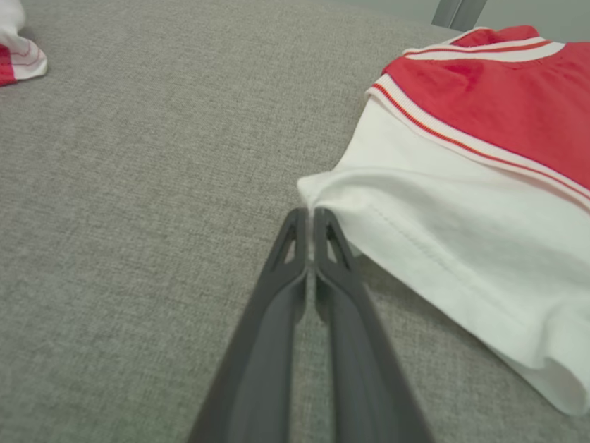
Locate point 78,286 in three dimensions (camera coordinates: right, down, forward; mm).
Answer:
(-70, 21, 113)

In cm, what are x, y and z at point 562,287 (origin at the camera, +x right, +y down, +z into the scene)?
(9.4, 2.3, 11.8)

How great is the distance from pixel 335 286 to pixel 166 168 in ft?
0.320

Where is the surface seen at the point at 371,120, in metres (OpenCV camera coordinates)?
(0.038, -0.050, 0.167)

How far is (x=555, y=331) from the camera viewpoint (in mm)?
111

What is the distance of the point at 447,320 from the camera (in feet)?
0.394

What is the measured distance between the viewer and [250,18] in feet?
0.783

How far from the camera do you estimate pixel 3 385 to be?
0.096 metres

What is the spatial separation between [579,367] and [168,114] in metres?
0.186

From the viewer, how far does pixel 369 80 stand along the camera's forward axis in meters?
0.201

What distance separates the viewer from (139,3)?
0.239 m

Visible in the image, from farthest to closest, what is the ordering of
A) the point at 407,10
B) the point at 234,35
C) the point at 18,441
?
the point at 407,10
the point at 234,35
the point at 18,441

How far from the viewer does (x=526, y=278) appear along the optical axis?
11.9 cm

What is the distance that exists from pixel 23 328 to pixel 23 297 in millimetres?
10

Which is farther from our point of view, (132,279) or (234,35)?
(234,35)

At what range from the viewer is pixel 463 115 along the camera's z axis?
17.1 centimetres

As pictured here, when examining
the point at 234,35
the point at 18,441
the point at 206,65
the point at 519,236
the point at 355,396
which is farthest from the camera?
the point at 234,35

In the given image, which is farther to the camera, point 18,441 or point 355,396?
point 18,441

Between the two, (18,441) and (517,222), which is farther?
(517,222)

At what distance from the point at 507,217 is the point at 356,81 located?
0.395 ft

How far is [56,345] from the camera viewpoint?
103mm

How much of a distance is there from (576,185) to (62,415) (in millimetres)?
198

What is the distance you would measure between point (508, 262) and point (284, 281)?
8.7cm
